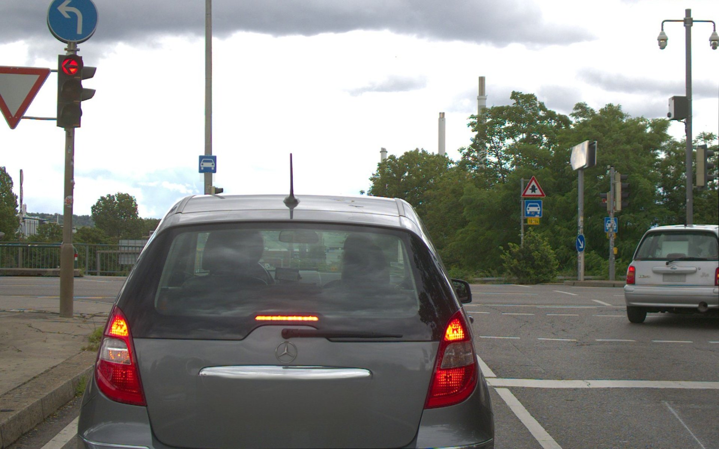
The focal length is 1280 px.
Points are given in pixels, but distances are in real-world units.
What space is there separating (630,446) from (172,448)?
165 inches

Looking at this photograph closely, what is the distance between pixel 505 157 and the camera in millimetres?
74883

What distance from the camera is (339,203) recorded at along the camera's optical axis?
5828mm

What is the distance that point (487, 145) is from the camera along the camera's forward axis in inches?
2970

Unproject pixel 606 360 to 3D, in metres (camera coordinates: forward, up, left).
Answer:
(13.46, -1.46, -2.61)

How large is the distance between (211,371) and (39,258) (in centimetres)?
3695

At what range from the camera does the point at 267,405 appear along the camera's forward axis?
5041mm

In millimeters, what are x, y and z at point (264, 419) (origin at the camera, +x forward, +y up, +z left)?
(4954, -765, 358)

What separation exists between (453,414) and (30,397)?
460 cm

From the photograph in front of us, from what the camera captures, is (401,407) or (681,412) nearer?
(401,407)

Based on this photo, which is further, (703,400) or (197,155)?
(197,155)

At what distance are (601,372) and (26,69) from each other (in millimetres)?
7641

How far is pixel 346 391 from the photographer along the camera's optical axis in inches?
201

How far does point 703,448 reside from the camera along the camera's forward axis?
8309 mm

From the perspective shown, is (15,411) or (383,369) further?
(15,411)

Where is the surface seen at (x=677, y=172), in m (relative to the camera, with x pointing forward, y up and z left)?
(54.39, 2.00, -13.57)

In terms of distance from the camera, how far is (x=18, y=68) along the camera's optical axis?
15079 millimetres

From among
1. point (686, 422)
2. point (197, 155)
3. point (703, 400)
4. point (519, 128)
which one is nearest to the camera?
point (686, 422)

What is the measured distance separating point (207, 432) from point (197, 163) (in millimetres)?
38783

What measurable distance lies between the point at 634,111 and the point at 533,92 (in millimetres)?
14795

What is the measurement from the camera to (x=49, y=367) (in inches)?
421

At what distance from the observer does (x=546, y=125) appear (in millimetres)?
73489

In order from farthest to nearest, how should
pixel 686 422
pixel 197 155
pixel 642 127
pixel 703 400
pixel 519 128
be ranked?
pixel 519 128 > pixel 642 127 > pixel 197 155 > pixel 703 400 > pixel 686 422
